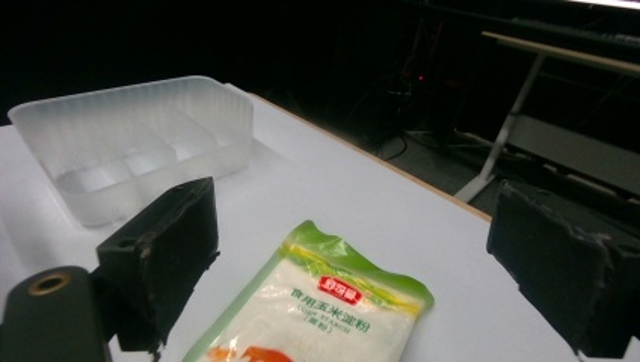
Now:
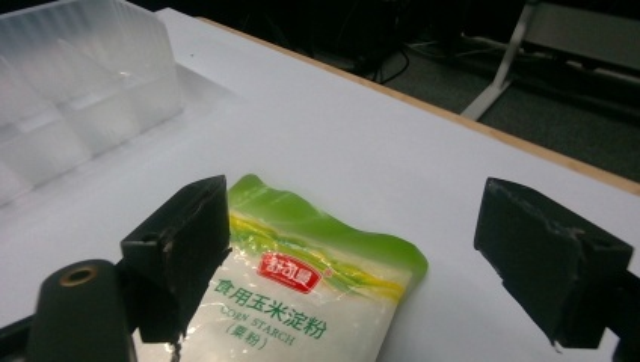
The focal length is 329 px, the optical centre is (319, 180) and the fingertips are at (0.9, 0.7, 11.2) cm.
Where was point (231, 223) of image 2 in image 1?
[297, 253]
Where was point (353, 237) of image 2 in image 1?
[382, 274]
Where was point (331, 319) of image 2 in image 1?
[372, 321]
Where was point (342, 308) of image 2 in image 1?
[379, 316]
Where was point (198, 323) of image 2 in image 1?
[283, 313]
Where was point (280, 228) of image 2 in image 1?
[331, 260]
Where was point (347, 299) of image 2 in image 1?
[382, 311]
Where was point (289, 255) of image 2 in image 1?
[339, 279]
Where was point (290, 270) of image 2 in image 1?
[341, 289]
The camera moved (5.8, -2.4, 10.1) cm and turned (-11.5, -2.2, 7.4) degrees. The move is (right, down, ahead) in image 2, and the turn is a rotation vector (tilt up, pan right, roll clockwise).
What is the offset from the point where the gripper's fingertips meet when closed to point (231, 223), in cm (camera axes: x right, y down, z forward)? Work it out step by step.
In image 1: (297, 253)
Lens distortion: small
Without the rotation = (297, 253) rotated by (11.5, 2.2, -7.4) degrees = (315, 187)
Parallax in x = 315 - 231 = 84 px
Pixels from centre = 315 - 319 = -4 px
Depth = (focal length × move right - pixels from centre × move ahead) / parallax = (329 × 5.8 - (-4) × 10.1) / 84 = (1908.2 - (-40.4)) / 84 = 1948.6 / 84 = 23.2 cm
Right of the camera = (x - centre x) × depth / focal length = (231 - 319) × 23.2 / 329 = -6.2 cm
Down from the camera = (y - centre y) × depth / focal length = (223 - 180) × 23.2 / 329 = 3.0 cm
From the fingertips = (right, down, depth) - fingertips = (-6.2, 3.0, 23.2) - (0.9, 0.7, 11.2) = (-7.1, 2.3, 12.0) cm
Between the fingers? no
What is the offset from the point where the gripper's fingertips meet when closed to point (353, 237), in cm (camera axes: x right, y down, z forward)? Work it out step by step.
In image 1: (382, 274)
Lens distortion: small
Without the rotation = (382, 274) rotated by (11.5, 2.2, -7.4) degrees = (400, 197)
Parallax in x = 400 - 353 = 47 px
Pixels from centre = 400 - 319 = 81 px
Depth = (focal length × move right - pixels from centre × move ahead) / parallax = (329 × 5.8 - 81 × 10.1) / 47 = (1908.2 - 818.1) / 47 = 1090.1 / 47 = 23.2 cm
Right of the camera = (x - centre x) × depth / focal length = (353 - 319) × 23.2 / 329 = 2.4 cm
Down from the camera = (y - centre y) × depth / focal length = (237 - 180) × 23.2 / 329 = 4.0 cm
From the fingertips = (right, down, depth) - fingertips = (2.4, 4.0, 23.2) - (0.9, 0.7, 11.2) = (1.5, 3.3, 12.0) cm
Between the fingers? no
